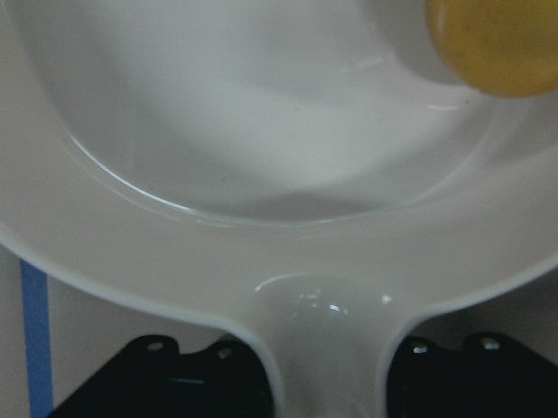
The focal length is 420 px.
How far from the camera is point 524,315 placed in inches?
6.46

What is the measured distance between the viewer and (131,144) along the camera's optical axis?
0.145 metres

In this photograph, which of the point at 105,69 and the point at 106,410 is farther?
the point at 105,69

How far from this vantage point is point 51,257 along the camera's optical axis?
0.377 ft

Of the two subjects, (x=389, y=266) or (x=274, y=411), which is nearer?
(x=274, y=411)

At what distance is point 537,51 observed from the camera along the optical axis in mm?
122

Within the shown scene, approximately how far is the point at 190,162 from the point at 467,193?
97mm

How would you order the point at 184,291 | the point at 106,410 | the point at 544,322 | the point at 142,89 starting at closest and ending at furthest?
the point at 106,410 → the point at 184,291 → the point at 142,89 → the point at 544,322

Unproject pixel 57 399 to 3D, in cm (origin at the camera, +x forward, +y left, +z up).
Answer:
(17.4, 9.1, -7.8)

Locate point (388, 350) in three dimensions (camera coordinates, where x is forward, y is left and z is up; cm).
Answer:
(10.3, -2.7, -3.5)

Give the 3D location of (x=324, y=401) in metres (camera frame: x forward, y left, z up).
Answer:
(0.106, -0.011, -0.048)

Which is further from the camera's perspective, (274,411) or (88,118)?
(88,118)

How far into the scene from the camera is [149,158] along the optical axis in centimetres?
14.7

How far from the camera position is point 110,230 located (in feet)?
0.438

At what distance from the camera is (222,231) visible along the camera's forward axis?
14.7 centimetres

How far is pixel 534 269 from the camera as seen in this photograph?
0.128m

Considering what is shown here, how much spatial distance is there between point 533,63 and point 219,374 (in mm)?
123

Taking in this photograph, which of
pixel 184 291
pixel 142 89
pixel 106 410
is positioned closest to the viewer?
pixel 106 410

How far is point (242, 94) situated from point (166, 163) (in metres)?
0.035

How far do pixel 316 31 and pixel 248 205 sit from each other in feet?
0.207

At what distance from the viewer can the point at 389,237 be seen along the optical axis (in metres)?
0.143

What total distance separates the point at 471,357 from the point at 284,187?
3.19 inches

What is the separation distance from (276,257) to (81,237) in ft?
0.194
